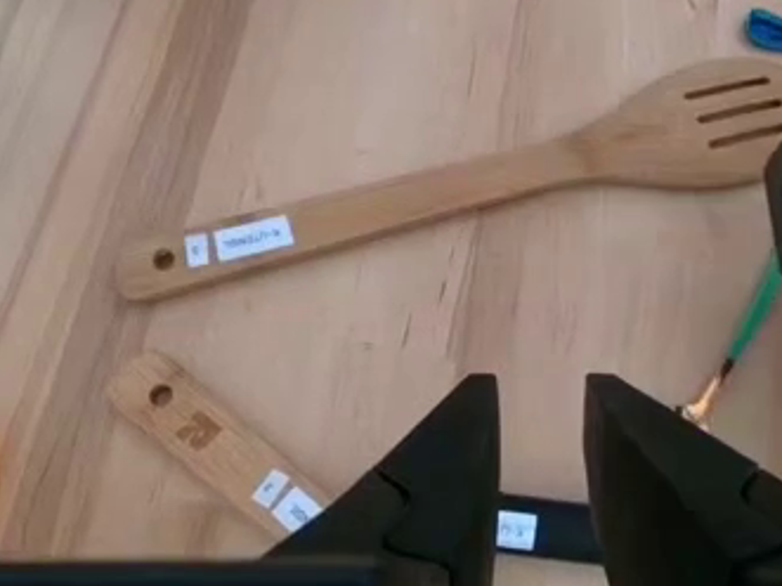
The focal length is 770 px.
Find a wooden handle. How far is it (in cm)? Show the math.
Position in the image: (218, 251)
Edges: (116, 279), (578, 151)
Size in pixels = √((578 − 116)² + (279 − 151)²) = 479 px
Physical size ≈ 18.7 cm
Distance from the camera = focal length × physical size / size in pixels = 770 × 18.7 / 479 = 30.1 cm
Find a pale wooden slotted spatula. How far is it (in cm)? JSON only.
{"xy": [691, 135], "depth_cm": 32.4}
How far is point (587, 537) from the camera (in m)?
0.259
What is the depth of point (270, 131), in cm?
30.8
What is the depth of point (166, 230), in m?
0.289
